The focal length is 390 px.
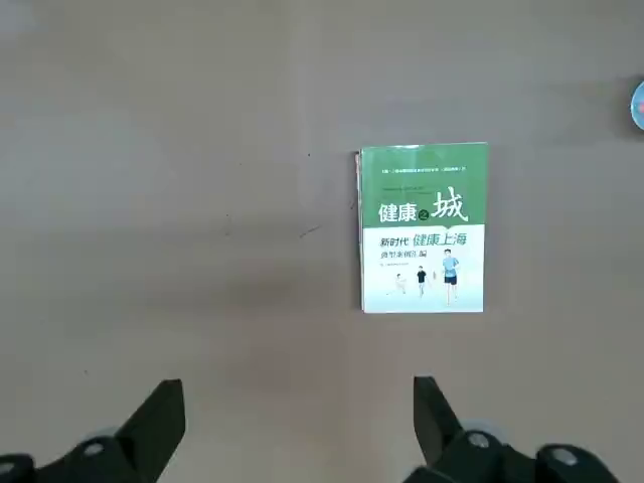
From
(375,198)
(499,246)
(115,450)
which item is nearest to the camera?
(115,450)

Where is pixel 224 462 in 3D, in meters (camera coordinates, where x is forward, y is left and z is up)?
(0.667, 0.170, -0.378)

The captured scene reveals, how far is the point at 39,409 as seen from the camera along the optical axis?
0.662 m

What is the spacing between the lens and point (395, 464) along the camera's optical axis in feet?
2.153

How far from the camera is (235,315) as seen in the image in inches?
24.59

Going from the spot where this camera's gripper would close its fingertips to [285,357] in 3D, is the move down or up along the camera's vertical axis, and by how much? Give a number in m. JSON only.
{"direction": "down", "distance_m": 0.132}

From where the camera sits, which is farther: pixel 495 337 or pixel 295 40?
pixel 495 337

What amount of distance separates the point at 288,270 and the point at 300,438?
29.1 centimetres

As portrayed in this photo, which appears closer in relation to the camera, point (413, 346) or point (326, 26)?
point (326, 26)

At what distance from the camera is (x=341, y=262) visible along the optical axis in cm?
60.4

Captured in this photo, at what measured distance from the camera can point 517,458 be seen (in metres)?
0.097

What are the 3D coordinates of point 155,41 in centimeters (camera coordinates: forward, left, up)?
(56.2, 24.4, 29.3)

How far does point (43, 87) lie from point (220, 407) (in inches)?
22.40

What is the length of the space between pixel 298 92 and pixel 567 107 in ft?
1.277

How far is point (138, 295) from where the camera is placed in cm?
62.4

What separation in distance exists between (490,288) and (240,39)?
0.526 m

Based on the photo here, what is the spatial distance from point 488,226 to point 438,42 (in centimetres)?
27.7

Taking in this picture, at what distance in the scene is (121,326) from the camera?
633 millimetres

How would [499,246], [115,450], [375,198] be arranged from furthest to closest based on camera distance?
[499,246] → [375,198] → [115,450]

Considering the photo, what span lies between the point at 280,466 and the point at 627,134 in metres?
0.755

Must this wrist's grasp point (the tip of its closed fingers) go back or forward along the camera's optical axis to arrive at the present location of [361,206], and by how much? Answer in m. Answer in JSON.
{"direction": "forward", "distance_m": 0.396}

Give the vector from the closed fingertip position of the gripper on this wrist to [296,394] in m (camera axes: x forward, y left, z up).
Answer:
(0.487, 0.036, -0.196)

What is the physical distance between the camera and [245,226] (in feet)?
1.973

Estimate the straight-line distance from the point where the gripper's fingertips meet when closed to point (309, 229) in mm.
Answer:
449

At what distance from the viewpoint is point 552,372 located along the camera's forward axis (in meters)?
0.622

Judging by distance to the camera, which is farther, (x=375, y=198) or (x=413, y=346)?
(x=413, y=346)

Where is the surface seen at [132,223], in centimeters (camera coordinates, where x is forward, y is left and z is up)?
(60.6, 29.8, 3.0)
